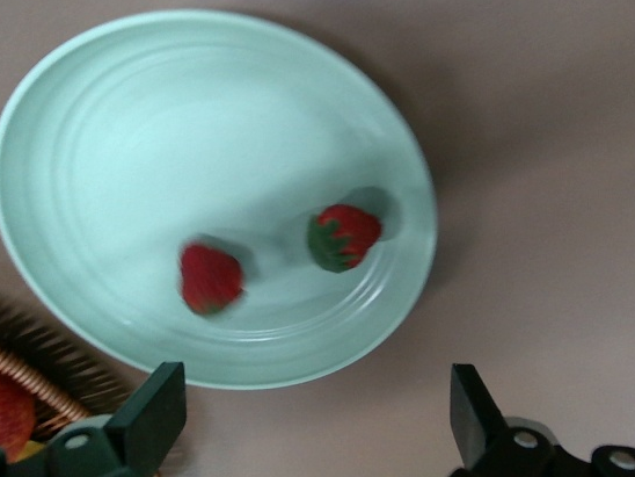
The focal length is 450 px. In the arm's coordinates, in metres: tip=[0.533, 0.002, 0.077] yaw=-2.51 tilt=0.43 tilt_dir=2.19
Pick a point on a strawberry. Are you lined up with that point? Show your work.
Strawberry: at (342, 232)
Where the gripper would land: (328, 241)
Error right in the picture ≈ 0.009 m
Error up in the picture ≈ 0.024 m
Picture right, in the arm's axes = (cos(yaw), sin(yaw)) = (cos(-2.51), sin(-2.51)) = (-0.807, -0.590)
Picture up, in the arm's axes = (-sin(yaw), cos(yaw)) = (0.590, -0.807)
Move = error right × picture right + error up × picture up = 0.009 × (-0.807, -0.590) + 0.024 × (0.590, -0.807) = (0.007, -0.025) m
Target = tip + move = (0.533, 0.002) + (0.007, -0.025) = (0.540, -0.023) m
Length of the move = √(0.007² + (-0.025)²) = 0.026 m
Lined up (within 0.02 m)? 0.026 ≥ 0.02, so no
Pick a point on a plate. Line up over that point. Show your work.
Plate: at (170, 128)
Where the gripper would land: (328, 241)
Error right in the picture ≈ -0.070 m
Error up in the picture ≈ 0.066 m
Picture right, in the arm's axes = (cos(yaw), sin(yaw)) = (cos(-2.51), sin(-2.51)) = (-0.807, -0.590)
Picture up, in the arm's axes = (-sin(yaw), cos(yaw)) = (0.590, -0.807)
Move = error right × picture right + error up × picture up = -0.070 × (-0.807, -0.590) + 0.066 × (0.590, -0.807) = (0.095, -0.012) m
Target = tip + move = (0.533, 0.002) + (0.095, -0.012) = (0.628, -0.010) m
Length of the move = √(0.095² + (-0.012)²) = 0.096 m
Lined up before the move (within 0.02 m)? 0.096 ≥ 0.02, so no
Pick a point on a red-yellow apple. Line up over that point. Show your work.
Red-yellow apple: at (2, 404)
Where the gripper would land: (328, 241)
Error right in the picture ≈ -0.175 m
Error up in the picture ≈ -0.074 m
Picture right, in the arm's axes = (cos(yaw), sin(yaw)) = (cos(-2.51), sin(-2.51)) = (-0.807, -0.590)
Picture up, in the arm's axes = (-sin(yaw), cos(yaw)) = (0.590, -0.807)
Move = error right × picture right + error up × picture up = -0.175 × (-0.807, -0.590) + (-0.074) × (0.590, -0.807) = (0.098, 0.163) m
Target = tip + move = (0.533, 0.002) + (0.098, 0.163) = (0.631, 0.165) m
Length of the move = √(0.098² + 0.163²) = 0.190 m
Lined up before the move (within 0.02 m)? 0.190 ≥ 0.02, so no
